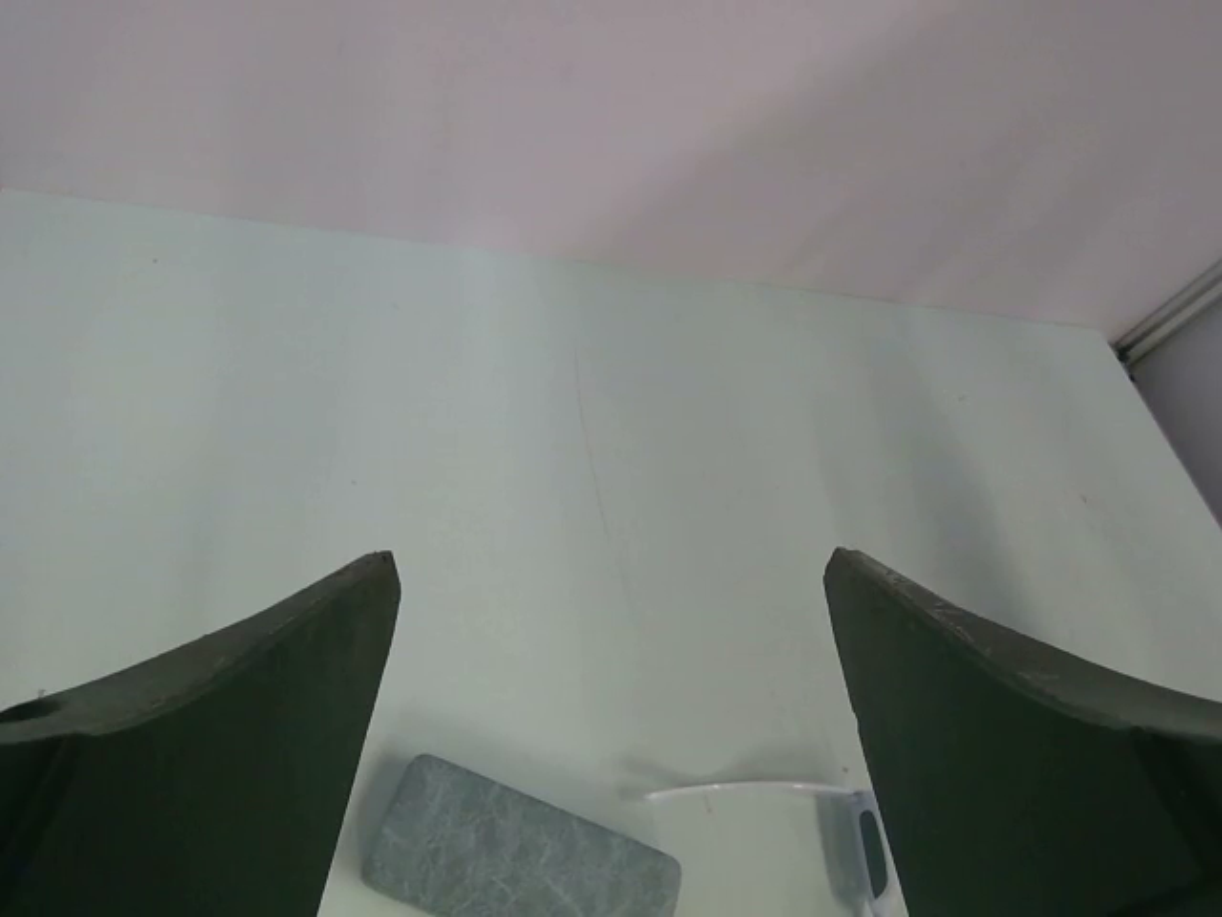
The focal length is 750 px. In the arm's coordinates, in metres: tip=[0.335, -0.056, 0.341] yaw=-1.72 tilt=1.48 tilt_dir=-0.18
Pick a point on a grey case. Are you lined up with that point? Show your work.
Grey case: pixel (464, 845)
Going straight down, the gripper lands at: (454, 805)
Error right in the picture ≈ 0.007 m
Error up in the picture ≈ -0.019 m
Picture right, in the arm's axes = (cos(yaw), sin(yaw)) = (cos(-1.72), sin(-1.72)) = (-0.149, -0.989)
Picture up, in the arm's axes = (-sin(yaw), cos(yaw)) = (0.989, -0.149)
Move = error right × picture right + error up × picture up = 0.007 × (-0.149, -0.989) + (-0.019) × (0.989, -0.149) = (-0.020, -0.004) m
Goal = tip + move = (0.335, -0.056) + (-0.020, -0.004) = (0.315, -0.060) m
Length of the move = √((-0.020)² + (-0.004)²) = 0.02040 m
Lined up (within 0.02 m)? 0.02040 ≥ 0.02, so no
